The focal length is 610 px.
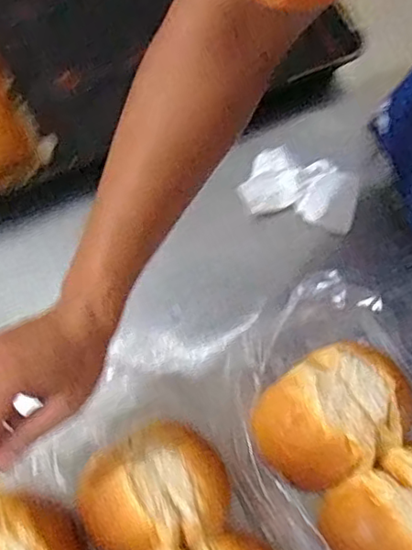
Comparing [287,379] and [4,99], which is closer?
[287,379]

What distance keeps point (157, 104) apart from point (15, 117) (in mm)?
331

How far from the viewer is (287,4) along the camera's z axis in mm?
408

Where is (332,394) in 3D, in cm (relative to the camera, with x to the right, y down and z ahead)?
(11.2, 10.7, 53.6)

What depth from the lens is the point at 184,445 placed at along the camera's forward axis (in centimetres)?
52.4

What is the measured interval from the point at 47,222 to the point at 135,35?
10.89 inches

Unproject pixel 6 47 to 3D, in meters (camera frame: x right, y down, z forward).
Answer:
(-0.245, -0.275, 0.766)

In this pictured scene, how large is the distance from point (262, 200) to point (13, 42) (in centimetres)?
36.8

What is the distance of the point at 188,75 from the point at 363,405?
0.32 m

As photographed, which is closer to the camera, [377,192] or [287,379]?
[287,379]

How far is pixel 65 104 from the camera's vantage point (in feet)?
2.52

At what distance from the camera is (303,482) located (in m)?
0.55

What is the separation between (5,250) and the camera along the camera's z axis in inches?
28.06

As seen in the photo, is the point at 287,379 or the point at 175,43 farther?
the point at 287,379

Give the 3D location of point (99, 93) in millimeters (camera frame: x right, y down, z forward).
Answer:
(-136, -225, 788)

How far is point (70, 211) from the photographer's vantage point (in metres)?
0.74

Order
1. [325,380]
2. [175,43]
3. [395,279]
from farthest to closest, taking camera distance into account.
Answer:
1. [395,279]
2. [325,380]
3. [175,43]

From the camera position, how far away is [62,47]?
789 millimetres

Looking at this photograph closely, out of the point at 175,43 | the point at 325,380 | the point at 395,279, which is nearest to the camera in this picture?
the point at 175,43

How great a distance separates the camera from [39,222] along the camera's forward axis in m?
0.72

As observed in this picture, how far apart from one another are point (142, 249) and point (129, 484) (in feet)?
0.66

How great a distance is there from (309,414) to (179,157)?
0.25 meters

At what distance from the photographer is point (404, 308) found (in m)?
0.70
